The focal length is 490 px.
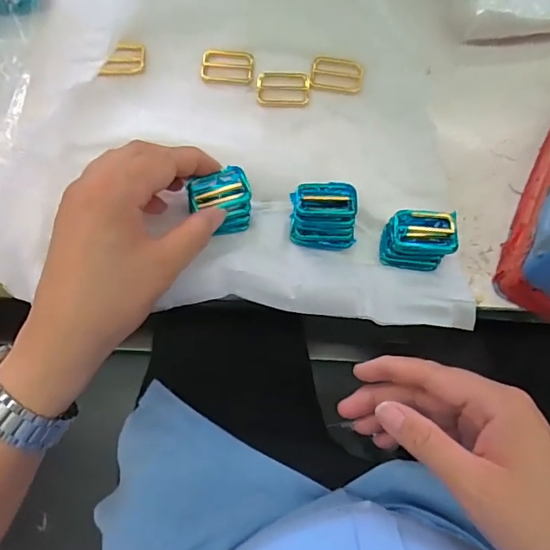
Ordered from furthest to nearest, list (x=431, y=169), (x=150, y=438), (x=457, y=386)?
(x=150, y=438) → (x=431, y=169) → (x=457, y=386)

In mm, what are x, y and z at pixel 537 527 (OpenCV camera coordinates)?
(135, 130, 252)

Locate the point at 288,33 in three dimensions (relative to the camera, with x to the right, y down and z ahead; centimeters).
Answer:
(1.2, -20.8, 42.2)

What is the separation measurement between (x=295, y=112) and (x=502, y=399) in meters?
0.269

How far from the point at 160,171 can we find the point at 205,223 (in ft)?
0.154

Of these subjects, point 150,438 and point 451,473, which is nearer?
point 451,473

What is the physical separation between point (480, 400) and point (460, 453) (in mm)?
32

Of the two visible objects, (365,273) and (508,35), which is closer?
(365,273)

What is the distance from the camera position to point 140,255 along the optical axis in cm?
28.8

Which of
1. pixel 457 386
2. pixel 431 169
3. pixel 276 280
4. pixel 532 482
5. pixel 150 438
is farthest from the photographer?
pixel 150 438

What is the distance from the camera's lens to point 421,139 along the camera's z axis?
0.397m

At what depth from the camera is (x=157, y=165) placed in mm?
303

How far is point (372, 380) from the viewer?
0.327 m

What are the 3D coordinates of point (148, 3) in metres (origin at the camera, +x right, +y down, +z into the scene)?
(-0.110, -0.236, 0.428)

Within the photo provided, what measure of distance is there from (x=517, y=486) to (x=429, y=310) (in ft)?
0.377

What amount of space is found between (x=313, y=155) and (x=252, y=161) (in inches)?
2.00

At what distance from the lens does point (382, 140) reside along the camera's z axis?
1.319 ft

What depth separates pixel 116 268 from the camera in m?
0.276

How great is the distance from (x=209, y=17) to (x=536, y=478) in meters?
0.420

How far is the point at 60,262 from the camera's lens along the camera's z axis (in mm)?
282

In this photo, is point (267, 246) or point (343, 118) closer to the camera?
point (267, 246)

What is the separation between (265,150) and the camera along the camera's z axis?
396 millimetres

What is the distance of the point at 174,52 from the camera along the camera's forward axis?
0.423m
